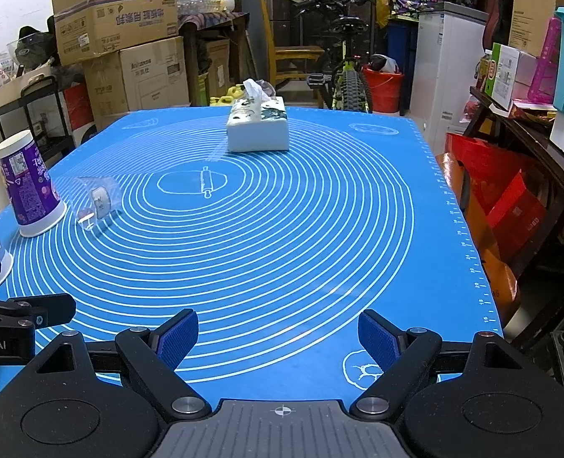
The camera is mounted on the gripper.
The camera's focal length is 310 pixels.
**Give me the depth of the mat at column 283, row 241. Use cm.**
29.6

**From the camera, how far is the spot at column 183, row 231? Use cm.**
31.2

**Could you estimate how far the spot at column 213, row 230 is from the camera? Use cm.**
31.3

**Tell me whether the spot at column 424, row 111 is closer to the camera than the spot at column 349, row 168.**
nope

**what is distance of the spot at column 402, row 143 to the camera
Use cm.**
49.0

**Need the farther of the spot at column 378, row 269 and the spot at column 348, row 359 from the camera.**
spot at column 378, row 269

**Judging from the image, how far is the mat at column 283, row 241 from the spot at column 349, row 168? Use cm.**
17.5

